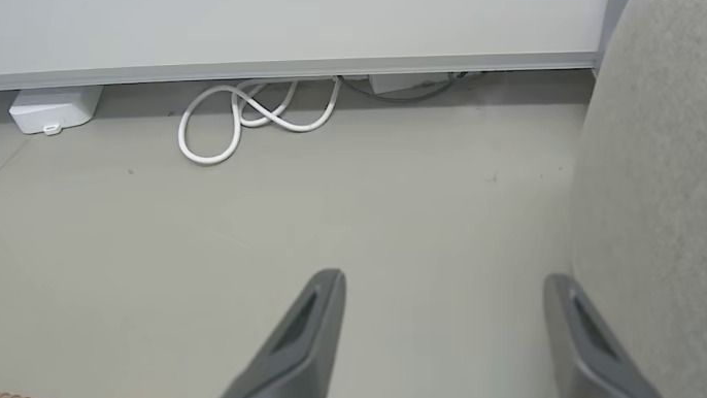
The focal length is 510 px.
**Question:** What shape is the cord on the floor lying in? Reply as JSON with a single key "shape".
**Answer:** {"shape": "looped"}

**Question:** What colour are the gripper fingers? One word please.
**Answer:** Grey

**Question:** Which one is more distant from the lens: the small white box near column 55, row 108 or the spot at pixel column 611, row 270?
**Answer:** the small white box near column 55, row 108

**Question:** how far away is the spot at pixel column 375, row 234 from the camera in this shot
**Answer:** 0.530 meters

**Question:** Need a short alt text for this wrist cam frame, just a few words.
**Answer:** Gripper over a pale floor

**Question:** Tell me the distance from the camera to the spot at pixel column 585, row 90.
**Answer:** 0.657 meters

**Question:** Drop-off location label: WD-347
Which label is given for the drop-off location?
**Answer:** The drop-off location label is WD-347.

